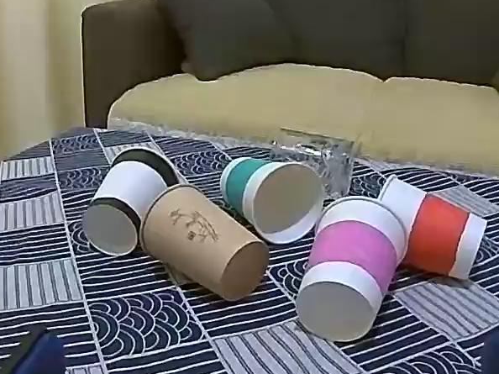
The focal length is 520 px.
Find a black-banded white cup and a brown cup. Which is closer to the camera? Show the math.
Black-banded white cup: pixel (138, 181), depth: about 44.9 cm
Brown cup: pixel (189, 234), depth: about 37.9 cm
Comparison: 37.9 < 44.9
Closer to the camera: brown cup
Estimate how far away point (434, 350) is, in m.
0.325
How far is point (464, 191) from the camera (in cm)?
58.9
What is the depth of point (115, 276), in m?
0.409
